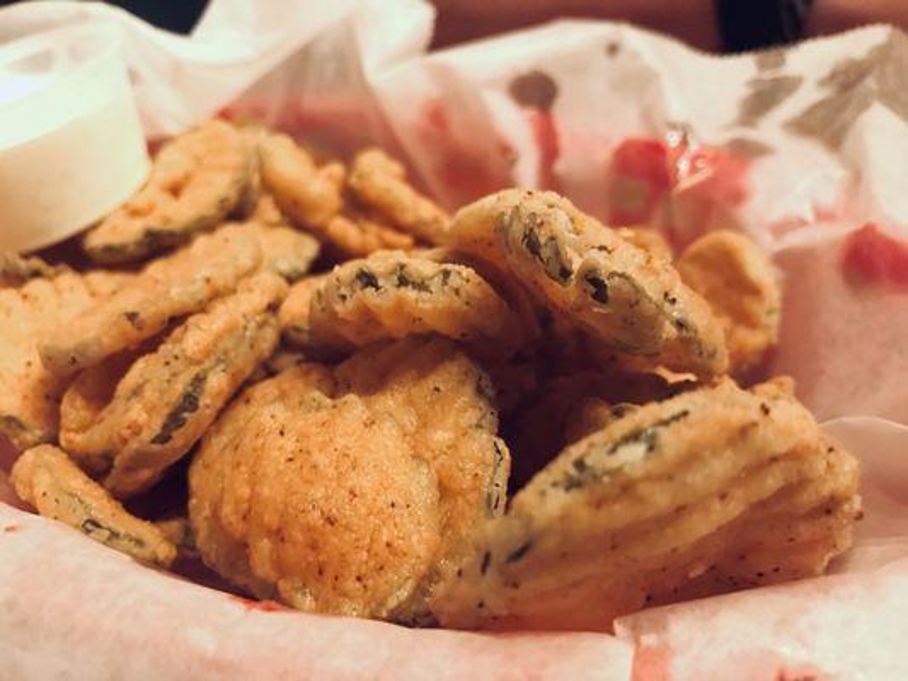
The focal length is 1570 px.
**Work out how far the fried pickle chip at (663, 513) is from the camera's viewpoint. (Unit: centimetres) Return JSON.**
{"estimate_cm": 15.9}

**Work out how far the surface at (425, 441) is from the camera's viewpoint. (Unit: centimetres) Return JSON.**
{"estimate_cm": 18.9}

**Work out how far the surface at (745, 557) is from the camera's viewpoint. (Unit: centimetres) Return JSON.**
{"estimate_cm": 17.9}

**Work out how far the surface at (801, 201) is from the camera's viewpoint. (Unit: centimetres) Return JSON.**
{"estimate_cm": 23.5}

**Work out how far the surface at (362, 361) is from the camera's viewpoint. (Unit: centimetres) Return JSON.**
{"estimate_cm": 20.3}

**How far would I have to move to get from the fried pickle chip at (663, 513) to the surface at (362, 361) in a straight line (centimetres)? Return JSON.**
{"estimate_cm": 5.7}

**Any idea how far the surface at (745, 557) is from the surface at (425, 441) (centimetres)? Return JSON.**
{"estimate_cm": 4.0}

